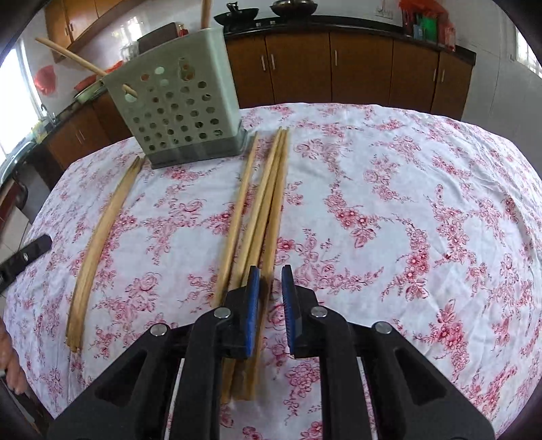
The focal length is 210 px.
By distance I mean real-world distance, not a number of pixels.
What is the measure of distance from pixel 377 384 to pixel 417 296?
0.088 m

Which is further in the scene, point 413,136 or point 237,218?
point 413,136

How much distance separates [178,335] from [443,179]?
26.1 centimetres

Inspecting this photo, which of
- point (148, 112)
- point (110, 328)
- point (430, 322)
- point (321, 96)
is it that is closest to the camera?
point (430, 322)

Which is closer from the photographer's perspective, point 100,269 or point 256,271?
point 256,271

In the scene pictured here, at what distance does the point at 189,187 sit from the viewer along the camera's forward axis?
0.202 m

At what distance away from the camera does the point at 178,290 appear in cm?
13.4

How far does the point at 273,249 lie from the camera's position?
143 millimetres

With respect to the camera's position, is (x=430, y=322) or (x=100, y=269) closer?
(x=430, y=322)

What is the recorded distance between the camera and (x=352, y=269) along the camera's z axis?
5.04 inches

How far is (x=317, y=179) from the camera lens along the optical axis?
0.184 meters

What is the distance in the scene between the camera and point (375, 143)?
0.693ft

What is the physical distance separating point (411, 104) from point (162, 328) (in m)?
1.670

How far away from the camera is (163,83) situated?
0.146m

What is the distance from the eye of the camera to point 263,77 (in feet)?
3.511

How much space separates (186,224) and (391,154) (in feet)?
0.733

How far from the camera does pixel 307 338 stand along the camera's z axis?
68mm

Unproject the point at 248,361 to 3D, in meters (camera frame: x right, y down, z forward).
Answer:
(-0.013, 0.083, 0.101)

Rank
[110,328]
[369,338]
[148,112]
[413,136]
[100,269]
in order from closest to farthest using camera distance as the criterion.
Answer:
[369,338]
[110,328]
[100,269]
[148,112]
[413,136]

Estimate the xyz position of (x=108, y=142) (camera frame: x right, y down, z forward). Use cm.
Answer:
(-147.4, -70.3, 138.0)

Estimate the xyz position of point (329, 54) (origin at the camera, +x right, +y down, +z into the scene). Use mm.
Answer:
(348, -973, 910)

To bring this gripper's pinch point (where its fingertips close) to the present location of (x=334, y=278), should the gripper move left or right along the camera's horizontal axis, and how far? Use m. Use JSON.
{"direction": "right", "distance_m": 0.040}

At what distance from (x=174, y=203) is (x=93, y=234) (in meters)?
0.120

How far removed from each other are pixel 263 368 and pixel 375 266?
96 mm

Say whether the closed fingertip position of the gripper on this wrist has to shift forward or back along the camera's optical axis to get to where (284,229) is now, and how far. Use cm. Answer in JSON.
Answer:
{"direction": "forward", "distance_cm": 2.6}

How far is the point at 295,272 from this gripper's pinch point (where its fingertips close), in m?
0.016

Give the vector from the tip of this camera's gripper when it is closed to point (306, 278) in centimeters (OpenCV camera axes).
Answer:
(2.2, 0.1, 0.0)
